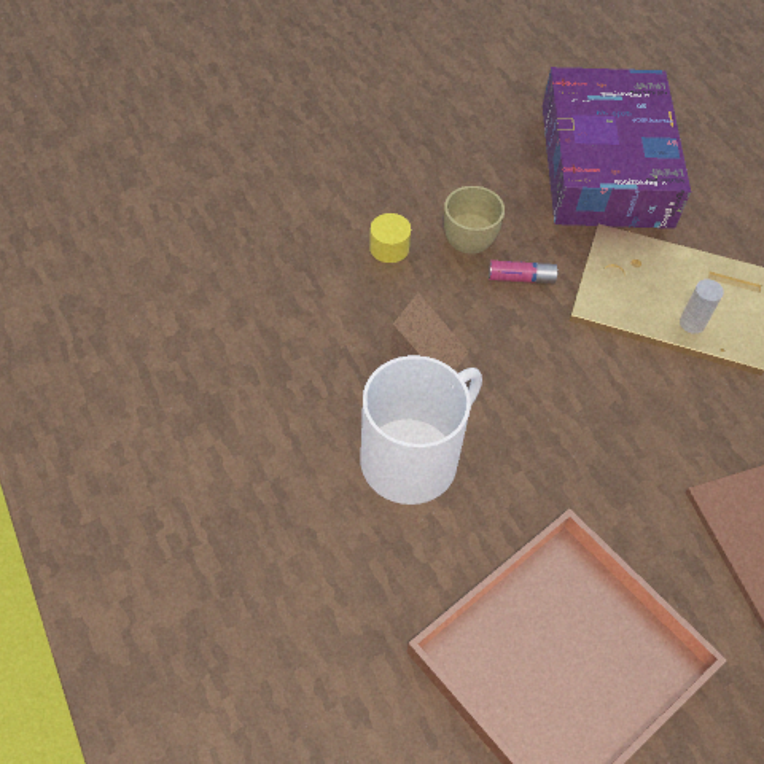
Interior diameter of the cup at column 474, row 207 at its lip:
0.058 m
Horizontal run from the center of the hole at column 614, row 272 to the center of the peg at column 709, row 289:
0.096 m
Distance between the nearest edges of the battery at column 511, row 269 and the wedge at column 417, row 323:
0.088 m
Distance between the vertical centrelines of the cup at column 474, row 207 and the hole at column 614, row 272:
0.160 m
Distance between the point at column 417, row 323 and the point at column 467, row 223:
0.174 m
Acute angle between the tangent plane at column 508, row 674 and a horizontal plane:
0 degrees
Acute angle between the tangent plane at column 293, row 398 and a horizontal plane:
0 degrees
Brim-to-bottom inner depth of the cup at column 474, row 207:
0.037 m
